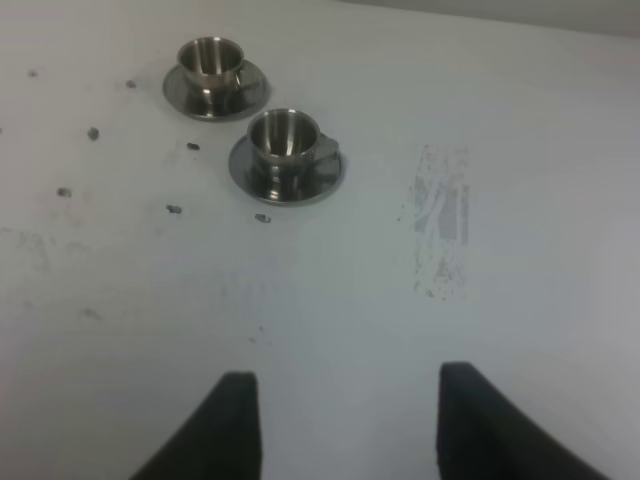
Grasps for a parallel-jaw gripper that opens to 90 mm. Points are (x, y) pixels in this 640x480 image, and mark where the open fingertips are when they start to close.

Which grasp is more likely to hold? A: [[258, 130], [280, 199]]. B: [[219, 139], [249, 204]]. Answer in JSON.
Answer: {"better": "A", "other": "slips"}

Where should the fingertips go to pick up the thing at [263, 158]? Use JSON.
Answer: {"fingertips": [[232, 161], [340, 164]]}

